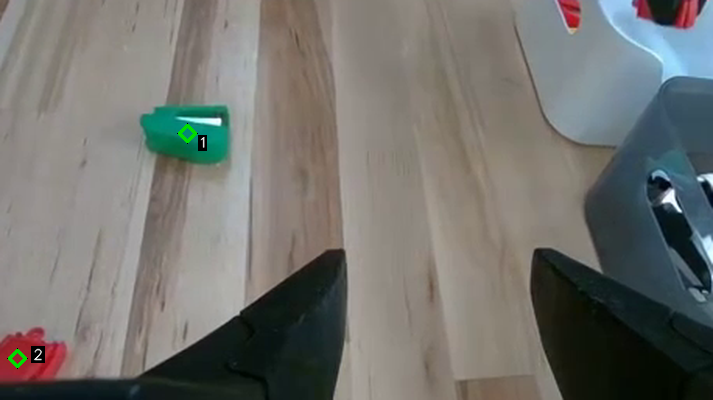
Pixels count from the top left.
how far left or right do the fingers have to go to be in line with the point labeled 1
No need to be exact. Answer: 109 mm to the left
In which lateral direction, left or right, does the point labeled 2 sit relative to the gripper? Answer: left
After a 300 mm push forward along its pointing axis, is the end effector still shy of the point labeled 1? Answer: nope
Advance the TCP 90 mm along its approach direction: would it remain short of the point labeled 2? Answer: nope
